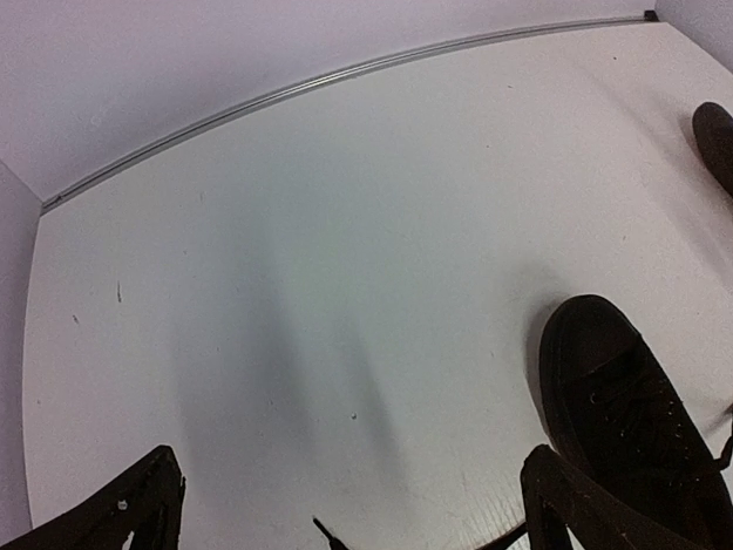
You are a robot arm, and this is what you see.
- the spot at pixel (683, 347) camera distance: 10.1 inches.
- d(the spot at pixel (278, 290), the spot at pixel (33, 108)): 16.7 inches.
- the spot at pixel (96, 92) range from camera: 15.4 inches.
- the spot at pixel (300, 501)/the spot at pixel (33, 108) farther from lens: The spot at pixel (33, 108).
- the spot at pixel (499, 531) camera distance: 8.6 inches.
